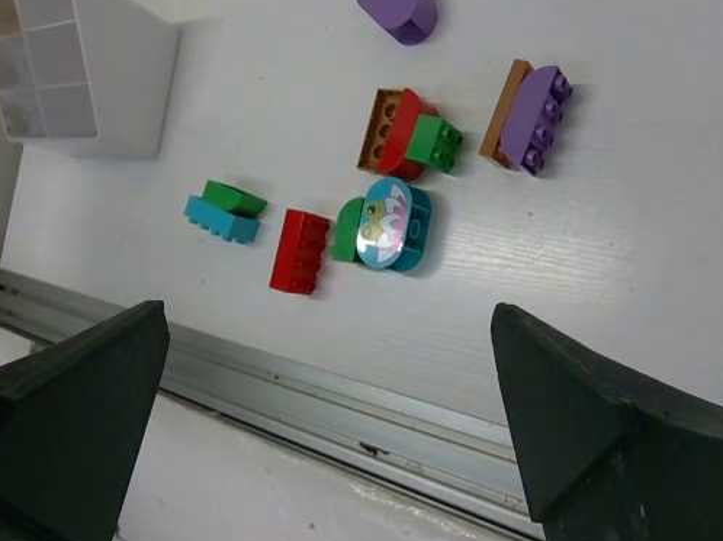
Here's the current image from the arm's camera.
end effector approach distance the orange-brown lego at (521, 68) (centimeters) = 22
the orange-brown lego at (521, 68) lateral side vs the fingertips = right
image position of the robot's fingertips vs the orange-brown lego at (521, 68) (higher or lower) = lower
